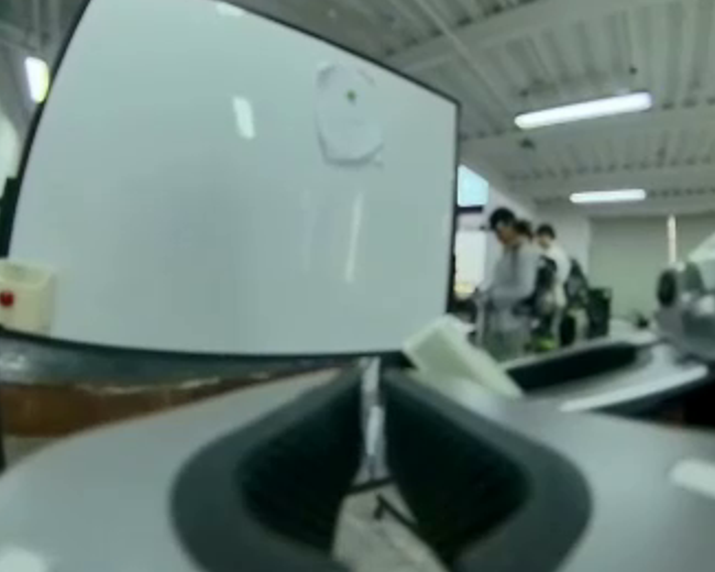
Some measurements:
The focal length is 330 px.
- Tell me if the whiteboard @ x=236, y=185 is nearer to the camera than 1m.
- yes
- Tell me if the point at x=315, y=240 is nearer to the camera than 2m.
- yes
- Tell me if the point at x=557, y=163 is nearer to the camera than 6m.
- yes
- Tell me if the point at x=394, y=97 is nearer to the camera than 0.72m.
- no
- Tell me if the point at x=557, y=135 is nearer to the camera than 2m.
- no
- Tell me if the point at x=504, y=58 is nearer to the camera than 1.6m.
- no
